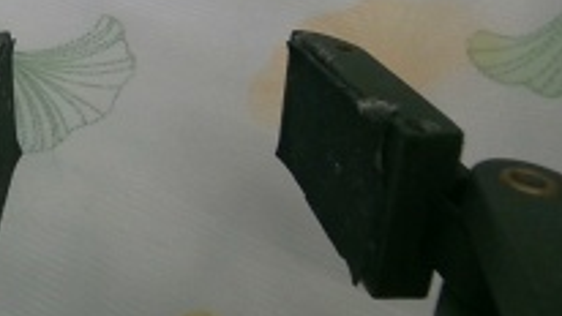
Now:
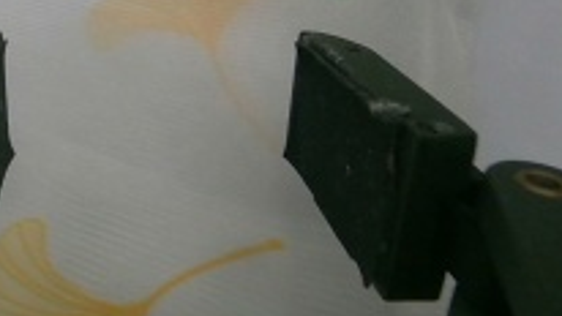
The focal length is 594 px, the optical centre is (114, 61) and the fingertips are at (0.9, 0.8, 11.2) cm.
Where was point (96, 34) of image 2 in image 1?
[258, 104]
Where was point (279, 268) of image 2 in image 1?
out of view
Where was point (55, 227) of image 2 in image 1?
out of view
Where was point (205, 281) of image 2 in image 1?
out of view
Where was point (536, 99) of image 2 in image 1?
out of view
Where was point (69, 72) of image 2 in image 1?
[230, 146]
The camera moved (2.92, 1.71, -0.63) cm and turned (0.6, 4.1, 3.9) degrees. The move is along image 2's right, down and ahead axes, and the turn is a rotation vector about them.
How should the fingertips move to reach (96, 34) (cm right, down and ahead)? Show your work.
Same point in image 1: (258, 104)
Lens distortion: small
Corrected for the turn = (258, 104) rotated by (-0.6, -4.1, -3.9) degrees = (217, 101)
Parallax in x = 217 - 96 = 121 px
Pixels from centre = 217 - 114 = 103 px
Depth = (focal length * move right - pixels from centre * move ahead) / parallax = (594 * 2.92 - 103 * (-0.63)) / 121 = (1734.48 - (-64.89)) / 121 = 1799.37 / 121 = 14.9 cm
Right of the camera = (x - centre x) * depth / focal length = (96 - 114) * 14.9 / 594 = -0.5 cm
Down from the camera = (y - centre y) * depth / focal length = (34 - 61) * 14.9 / 594 = -0.7 cm
Offset = (right, down, depth) - fingertips = (-0.5, -0.7, 14.9) - (0.9, 0.8, 11.2) = (-1.4, -1.5, 3.7) cm
Between the fingers? no
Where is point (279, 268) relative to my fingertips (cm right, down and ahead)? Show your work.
Same point in image 1: out of view, so can't triangulate
Estimated depth ≈ 11.8 cm
Right of the camera = (x - centre x) * depth / focal length = (279 - 114) * 11.8 / 594 = 3.3 cm
Down from the camera = (y - centre y) * depth / focal length = (268 - 61) * 11.8 / 594 = 4.1 cm
Offset = (right, down, depth) - fingertips = (3.3, 4.1, 11.8) - (0.9, 0.8, 11.2) = (2.4, 3.3, 0.6) cm
Between the fingers? no
